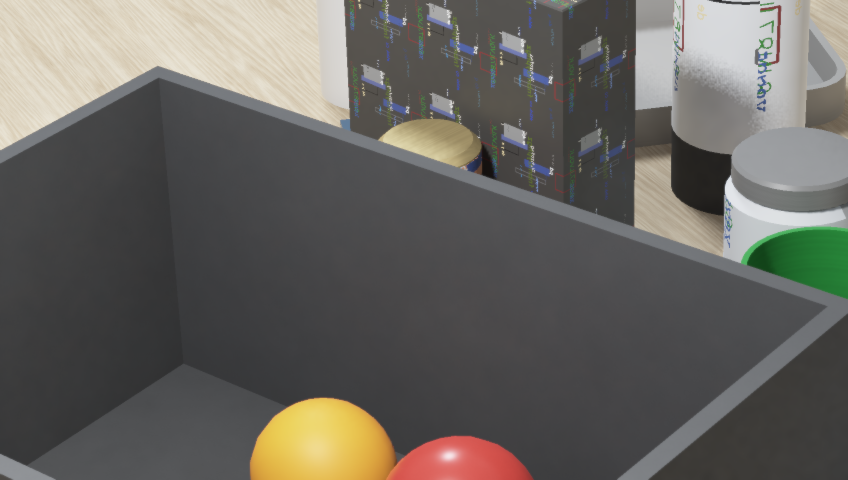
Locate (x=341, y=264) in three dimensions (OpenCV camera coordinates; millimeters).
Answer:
(-40, 12, 1344)

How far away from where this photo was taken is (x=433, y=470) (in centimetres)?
120.2

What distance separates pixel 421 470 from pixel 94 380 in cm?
25.7

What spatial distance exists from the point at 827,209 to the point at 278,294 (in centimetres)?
27.9

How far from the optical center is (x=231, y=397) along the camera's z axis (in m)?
1.425

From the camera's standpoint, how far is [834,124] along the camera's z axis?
1673mm

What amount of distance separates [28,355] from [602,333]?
0.956ft

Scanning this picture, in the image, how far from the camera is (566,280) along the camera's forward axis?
1.254m

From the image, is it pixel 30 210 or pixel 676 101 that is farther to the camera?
pixel 676 101

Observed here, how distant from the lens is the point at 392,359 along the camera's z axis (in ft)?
4.429

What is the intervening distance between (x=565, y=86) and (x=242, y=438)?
0.240m

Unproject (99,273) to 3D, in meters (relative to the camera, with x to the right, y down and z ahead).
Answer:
(-0.161, 0.017, 1.379)

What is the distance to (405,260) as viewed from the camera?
4.314ft

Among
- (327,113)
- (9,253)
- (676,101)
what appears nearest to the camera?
(9,253)

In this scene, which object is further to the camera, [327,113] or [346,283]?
[327,113]

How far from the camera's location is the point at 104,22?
6.004 feet

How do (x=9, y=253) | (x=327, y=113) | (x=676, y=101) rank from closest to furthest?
(x=9, y=253), (x=676, y=101), (x=327, y=113)

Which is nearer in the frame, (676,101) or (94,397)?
(94,397)

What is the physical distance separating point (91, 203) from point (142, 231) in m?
0.045

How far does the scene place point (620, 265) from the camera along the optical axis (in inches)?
48.38

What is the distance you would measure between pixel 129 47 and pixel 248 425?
46.2cm

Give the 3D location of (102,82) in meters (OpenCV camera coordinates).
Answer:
(-0.203, -0.099, 1.753)

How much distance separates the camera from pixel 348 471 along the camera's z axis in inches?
49.94
